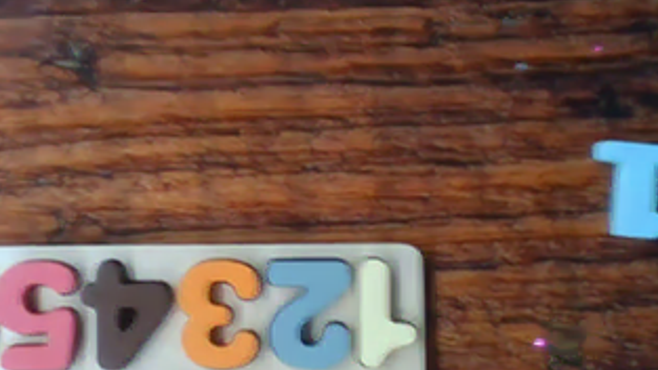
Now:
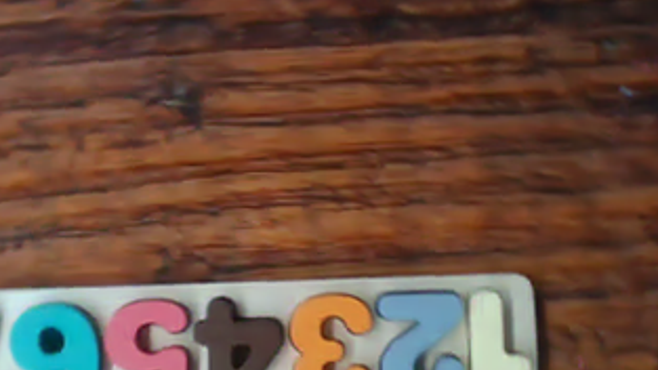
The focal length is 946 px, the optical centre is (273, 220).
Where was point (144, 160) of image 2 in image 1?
[38, 121]
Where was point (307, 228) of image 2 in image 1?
[201, 193]
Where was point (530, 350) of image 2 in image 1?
[417, 318]
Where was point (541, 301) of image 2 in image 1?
[430, 271]
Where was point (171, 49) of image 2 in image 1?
[67, 9]
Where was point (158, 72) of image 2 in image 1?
[54, 32]
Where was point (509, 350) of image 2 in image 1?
[396, 318]
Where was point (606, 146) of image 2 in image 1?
[501, 119]
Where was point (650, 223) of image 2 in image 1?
[541, 197]
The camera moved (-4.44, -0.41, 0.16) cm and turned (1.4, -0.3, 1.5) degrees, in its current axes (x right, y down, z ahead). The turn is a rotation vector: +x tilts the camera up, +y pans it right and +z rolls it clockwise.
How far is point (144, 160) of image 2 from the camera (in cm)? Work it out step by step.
In image 1: (38, 121)
Lens distortion: small
Without the rotation = (38, 121) rotated by (-1.4, 0.3, -1.5) degrees = (42, 151)
Parallax in x = 42 - 144 = -102 px
Pixels from centre = 42 - 273 = -231 px
Depth = (focal length · move right - pixels from centre · move ahead) / parallax = (946 · (-4.44) - (-231) · 0.16) / (-102) = (-4200.24 - (-36.96)) / (-102) = -4163.28 / (-102) = 40.8 cm
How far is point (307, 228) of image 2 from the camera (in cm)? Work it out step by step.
In image 1: (201, 193)
Lens distortion: small
Without the rotation = (201, 193) rotated by (-1.4, 0.3, -1.5) degrees = (206, 218)
Parallax in x = 206 - 307 = -101 px
Pixels from centre = 206 - 273 = -67 px
Depth = (focal length · move right - pixels from centre · move ahead) / parallax = (946 · (-4.44) - (-67) · 0.16) / (-101) = (-4200.24 - (-10.72)) / (-101) = -4189.52 / (-101) = 41.5 cm
